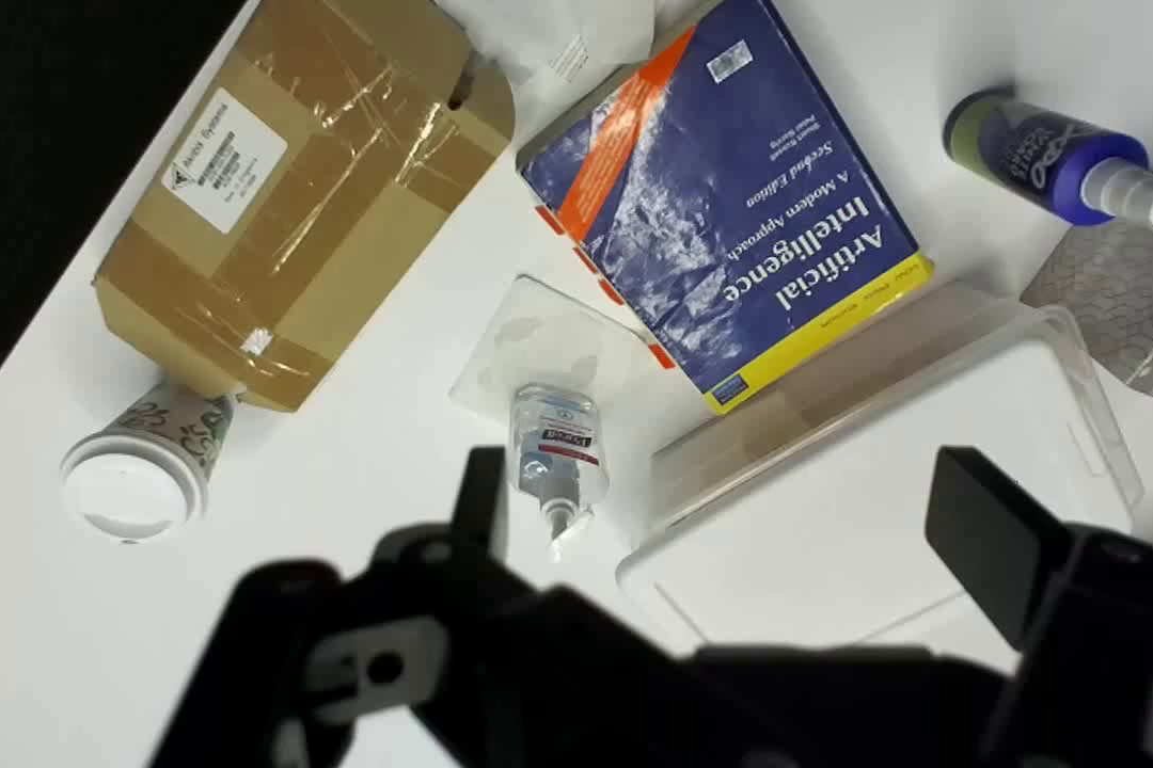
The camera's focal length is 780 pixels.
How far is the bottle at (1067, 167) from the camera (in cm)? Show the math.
True size ≈ 5.1 cm
Endpoints: (1053, 211), (1083, 122)
Apparent size = sqrt((1083 - 1053)^2 + (211 - 122)^2) = 94 px
Depth = focal length * true size / apparent size = 780 * 5.1 / 94 = 42.3 cm
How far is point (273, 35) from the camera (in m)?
0.455
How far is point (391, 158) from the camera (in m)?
0.480
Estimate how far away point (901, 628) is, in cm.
60.1
